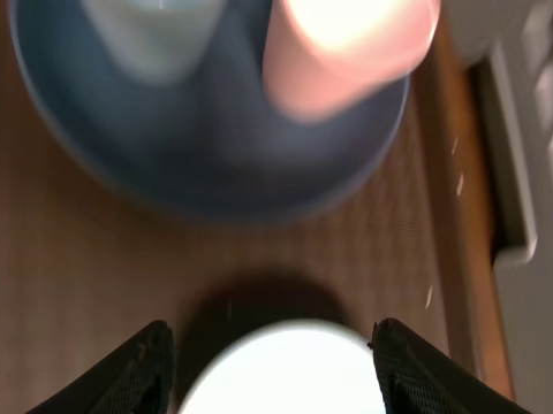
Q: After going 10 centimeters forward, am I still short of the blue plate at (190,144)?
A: Yes
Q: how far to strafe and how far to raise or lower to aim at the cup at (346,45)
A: The end effector points straight at the cup at (346,45) after shifting 3.2 centimeters right and 6.5 centimeters up.
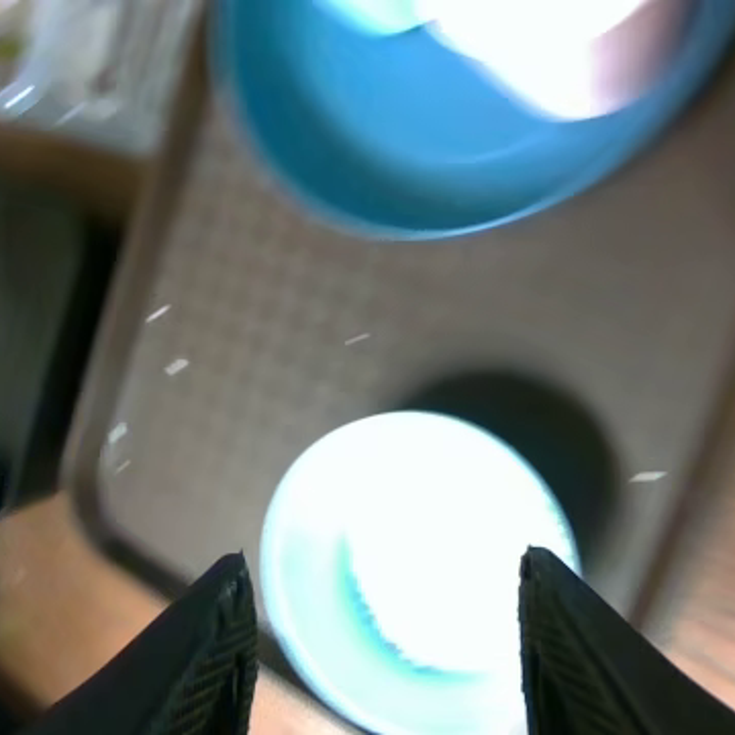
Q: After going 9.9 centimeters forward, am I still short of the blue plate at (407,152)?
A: Yes
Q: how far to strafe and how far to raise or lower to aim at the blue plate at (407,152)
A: The end effector points straight at the blue plate at (407,152) after shifting 1.4 centimeters right and 3.5 centimeters up.
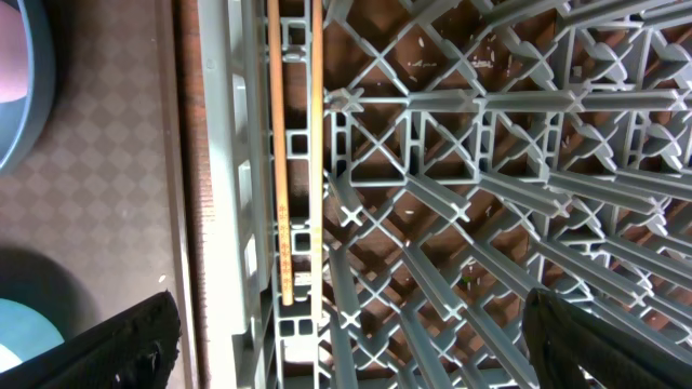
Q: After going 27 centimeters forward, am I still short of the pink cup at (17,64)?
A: No
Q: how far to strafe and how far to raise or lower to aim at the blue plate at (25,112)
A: The end effector points straight at the blue plate at (25,112) after shifting 15.9 centimeters left and 3.5 centimeters up.
